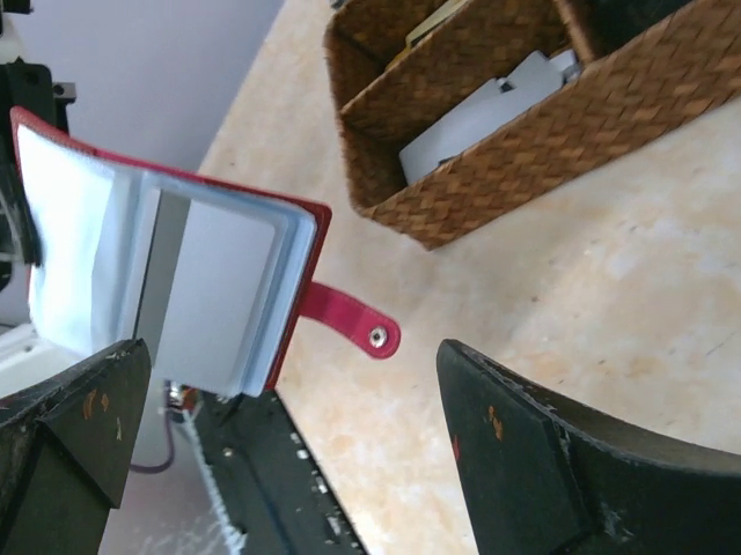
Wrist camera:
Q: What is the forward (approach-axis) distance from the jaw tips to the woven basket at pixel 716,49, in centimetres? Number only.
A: 13.4
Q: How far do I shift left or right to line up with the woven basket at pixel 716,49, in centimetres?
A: right 18.4
